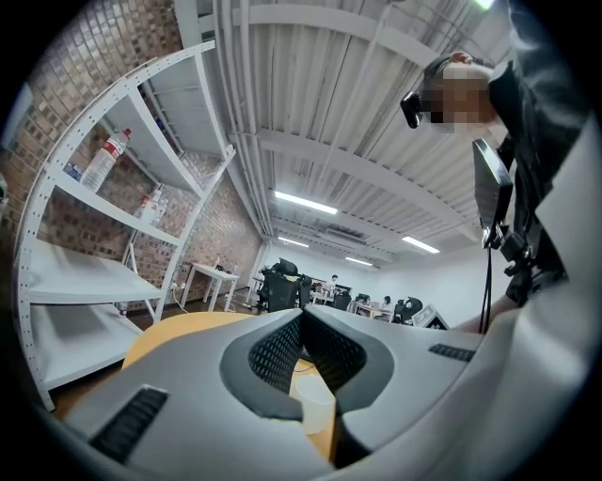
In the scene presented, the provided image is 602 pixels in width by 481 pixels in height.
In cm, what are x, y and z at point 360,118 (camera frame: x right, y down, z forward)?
(69.6, -146.0, 131.1)

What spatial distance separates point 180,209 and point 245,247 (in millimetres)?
2700

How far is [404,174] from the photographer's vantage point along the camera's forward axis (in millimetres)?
1813

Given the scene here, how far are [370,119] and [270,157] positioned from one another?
1691mm

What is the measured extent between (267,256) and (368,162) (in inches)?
143.81

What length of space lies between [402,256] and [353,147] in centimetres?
406.0

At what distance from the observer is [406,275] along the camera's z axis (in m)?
3.801

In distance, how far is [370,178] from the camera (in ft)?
5.950

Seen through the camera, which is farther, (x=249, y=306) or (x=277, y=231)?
(x=277, y=231)

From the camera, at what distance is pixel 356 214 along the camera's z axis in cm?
326.9

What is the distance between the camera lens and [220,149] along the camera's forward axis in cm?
94.9

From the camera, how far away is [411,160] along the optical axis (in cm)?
155.3

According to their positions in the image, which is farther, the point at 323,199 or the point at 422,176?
the point at 323,199

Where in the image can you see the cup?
(316, 411)

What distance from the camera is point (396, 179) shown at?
182.9 centimetres

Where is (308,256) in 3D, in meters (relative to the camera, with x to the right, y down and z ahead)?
(0.177, 0.495, 4.308)

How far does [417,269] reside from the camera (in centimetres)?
359.0

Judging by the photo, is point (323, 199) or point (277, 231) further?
point (277, 231)
